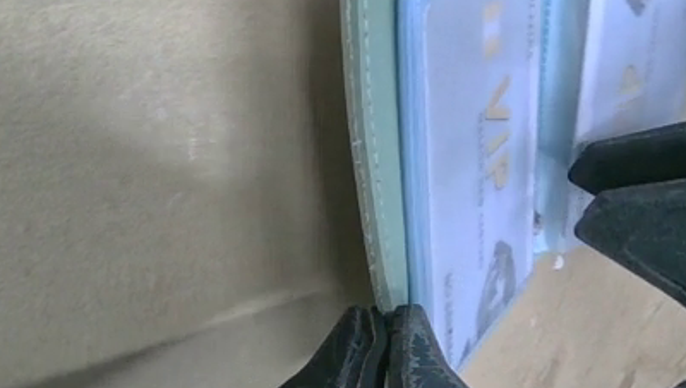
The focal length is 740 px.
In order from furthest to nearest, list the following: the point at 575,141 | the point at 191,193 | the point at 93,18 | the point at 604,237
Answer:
the point at 575,141 → the point at 604,237 → the point at 191,193 → the point at 93,18

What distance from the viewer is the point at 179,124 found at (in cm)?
13.2

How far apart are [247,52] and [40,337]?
0.197 feet

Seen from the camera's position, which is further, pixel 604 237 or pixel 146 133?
pixel 604 237

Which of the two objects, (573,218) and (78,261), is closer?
(78,261)

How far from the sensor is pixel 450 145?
0.144 meters

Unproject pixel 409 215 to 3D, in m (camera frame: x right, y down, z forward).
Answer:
(0.013, 0.004, 0.140)

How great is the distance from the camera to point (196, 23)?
12.7 centimetres

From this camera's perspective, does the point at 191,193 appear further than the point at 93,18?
Yes

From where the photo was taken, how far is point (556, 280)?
0.778ft

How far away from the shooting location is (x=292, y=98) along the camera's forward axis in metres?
0.145

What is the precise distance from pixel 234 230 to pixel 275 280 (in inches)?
0.68

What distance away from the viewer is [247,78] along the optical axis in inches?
5.41

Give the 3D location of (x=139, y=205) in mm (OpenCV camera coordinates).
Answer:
(-35, 2, 133)

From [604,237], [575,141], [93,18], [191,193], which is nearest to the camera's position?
[93,18]

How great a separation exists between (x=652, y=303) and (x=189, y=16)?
240 millimetres

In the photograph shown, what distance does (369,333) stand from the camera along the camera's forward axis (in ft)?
0.402

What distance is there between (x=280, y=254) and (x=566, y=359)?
14.9cm

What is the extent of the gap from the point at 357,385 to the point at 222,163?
5.7 centimetres

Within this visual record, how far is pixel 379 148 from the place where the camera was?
0.130 meters

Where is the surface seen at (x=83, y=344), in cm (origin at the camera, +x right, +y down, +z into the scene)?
(-4.5, 2.7, 13.6)

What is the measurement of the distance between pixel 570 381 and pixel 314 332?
0.459 feet

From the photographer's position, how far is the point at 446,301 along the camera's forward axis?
0.156 m
